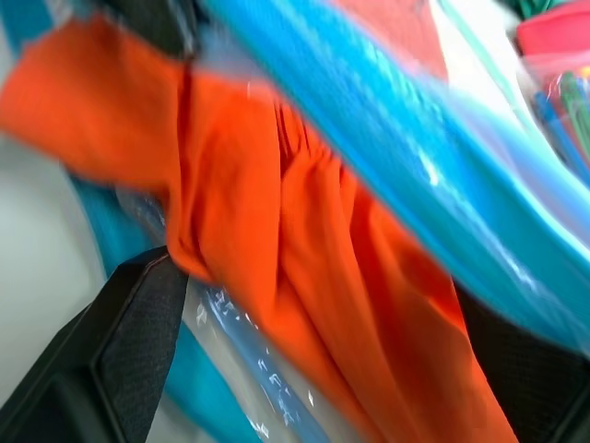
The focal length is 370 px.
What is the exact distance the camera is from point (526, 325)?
67 millimetres

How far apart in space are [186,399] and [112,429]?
0.03 meters

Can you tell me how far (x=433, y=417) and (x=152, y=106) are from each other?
99mm

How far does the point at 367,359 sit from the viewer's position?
3.54 inches

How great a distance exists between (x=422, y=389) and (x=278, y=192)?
6.1cm

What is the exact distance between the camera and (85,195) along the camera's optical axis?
0.10m

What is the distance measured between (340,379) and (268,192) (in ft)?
0.17

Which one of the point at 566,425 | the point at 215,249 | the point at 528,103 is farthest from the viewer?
the point at 528,103

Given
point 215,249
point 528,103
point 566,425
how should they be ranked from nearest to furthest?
1. point 566,425
2. point 215,249
3. point 528,103

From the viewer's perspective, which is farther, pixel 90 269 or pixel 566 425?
pixel 90 269

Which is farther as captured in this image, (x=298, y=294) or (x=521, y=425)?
(x=298, y=294)

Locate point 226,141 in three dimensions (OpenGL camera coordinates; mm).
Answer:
(-16, 19, -89)

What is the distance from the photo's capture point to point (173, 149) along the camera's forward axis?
3.21 inches

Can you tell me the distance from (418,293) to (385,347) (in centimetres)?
1.6

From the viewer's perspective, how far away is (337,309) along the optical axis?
91 millimetres

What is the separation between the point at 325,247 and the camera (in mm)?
94

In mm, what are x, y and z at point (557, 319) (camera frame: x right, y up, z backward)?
(46, -17, -62)

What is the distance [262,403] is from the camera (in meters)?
0.10

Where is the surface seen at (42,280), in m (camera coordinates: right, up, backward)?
(-0.065, -0.015, -0.094)

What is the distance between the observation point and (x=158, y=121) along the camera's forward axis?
0.08 meters

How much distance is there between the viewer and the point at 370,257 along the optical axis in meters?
0.10

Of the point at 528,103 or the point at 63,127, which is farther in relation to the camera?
the point at 528,103

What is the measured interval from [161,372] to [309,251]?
44 mm
